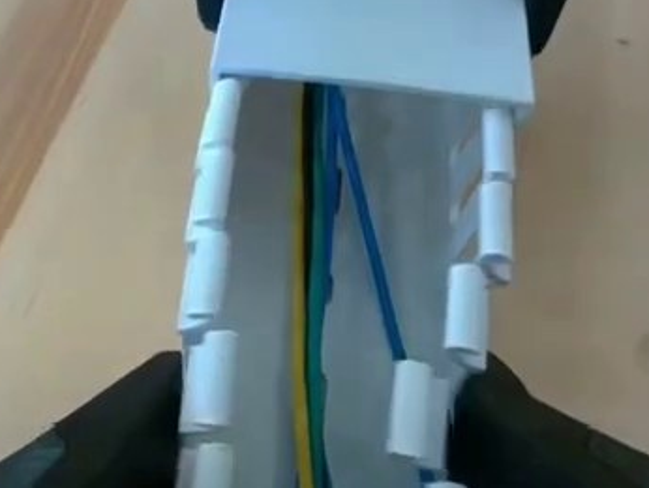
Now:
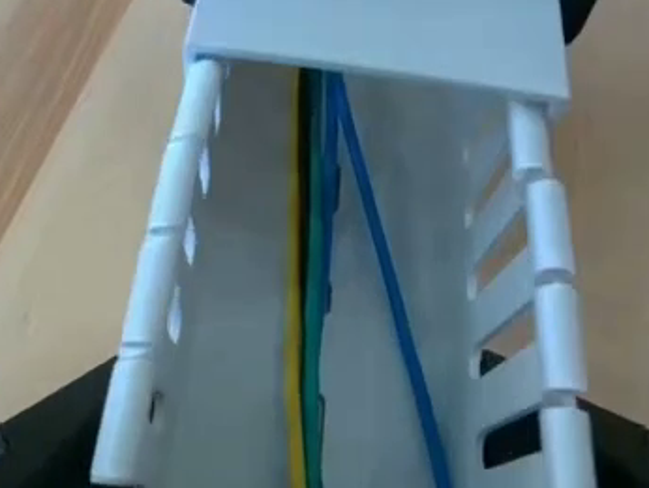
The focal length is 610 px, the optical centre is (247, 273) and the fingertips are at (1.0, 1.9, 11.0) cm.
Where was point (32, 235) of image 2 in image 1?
[35, 229]
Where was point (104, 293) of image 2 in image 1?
[104, 282]
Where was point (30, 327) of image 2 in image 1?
[34, 317]
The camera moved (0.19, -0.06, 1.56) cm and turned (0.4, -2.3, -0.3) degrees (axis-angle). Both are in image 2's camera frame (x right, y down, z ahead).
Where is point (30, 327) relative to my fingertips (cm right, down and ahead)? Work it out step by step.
In image 1: (34, 317)
Lens distortion: small
Without the rotation = (34, 317) rotated by (-0.4, 2.3, 0.3) degrees = (61, 320)
Parallax in x = 61 - 30 = 31 px
Pixels from centre = 61 - 247 = -186 px
Depth = (focal length * move right - pixels from centre * move ahead) / parallax = (610 * 0.19 - (-186) * 1.56) / 31 = (115.9 - (-290.16)) / 31 = 406.06 / 31 = 13.1 cm
Right of the camera = (x - centre x) * depth / focal length = (30 - 247) * 13.1 / 610 = -4.7 cm
Down from the camera = (y - centre y) * depth / focal length = (327 - 273) * 13.1 / 610 = 1.2 cm
Offset = (right, down, depth) - fingertips = (-4.7, 1.2, 13.1) - (1.0, 1.9, 11.0) = (-5.7, -0.7, 2.1) cm
Between the fingers? no
